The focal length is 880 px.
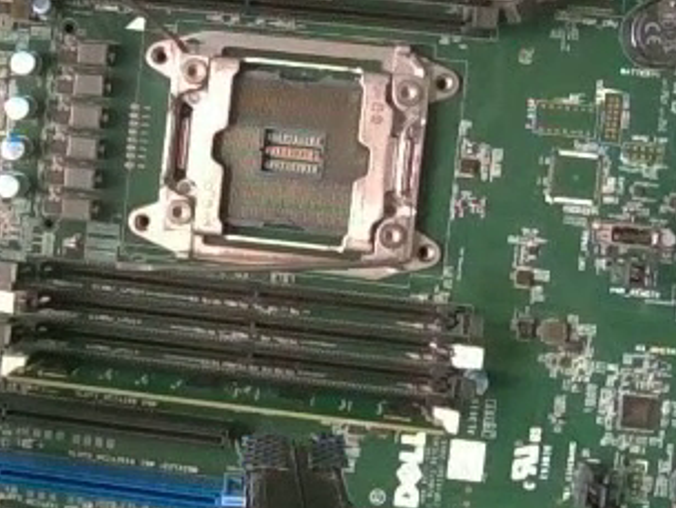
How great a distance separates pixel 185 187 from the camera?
0.286 m

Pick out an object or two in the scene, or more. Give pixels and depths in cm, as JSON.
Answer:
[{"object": "CPU socket", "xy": [287, 149], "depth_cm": 28.6}, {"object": "RAM stick", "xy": [222, 407], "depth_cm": 29.5}, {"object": "motherboard", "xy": [577, 207], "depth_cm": 29.5}]

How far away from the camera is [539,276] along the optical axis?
296 millimetres

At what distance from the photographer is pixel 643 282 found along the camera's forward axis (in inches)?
11.64

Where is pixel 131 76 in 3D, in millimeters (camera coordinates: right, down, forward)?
(-69, -59, 284)

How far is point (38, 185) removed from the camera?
0.940ft

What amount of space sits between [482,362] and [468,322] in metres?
0.013

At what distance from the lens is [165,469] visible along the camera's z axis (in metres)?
0.298

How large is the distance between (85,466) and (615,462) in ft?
0.576

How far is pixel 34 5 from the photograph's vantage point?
273mm

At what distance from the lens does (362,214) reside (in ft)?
0.940

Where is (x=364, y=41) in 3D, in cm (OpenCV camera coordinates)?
(0.9, -7.0, 28.6)

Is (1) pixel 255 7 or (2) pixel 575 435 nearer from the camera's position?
(1) pixel 255 7

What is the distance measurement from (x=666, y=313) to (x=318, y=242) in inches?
4.54

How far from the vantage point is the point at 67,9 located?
0.281 m

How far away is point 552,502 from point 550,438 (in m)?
0.021
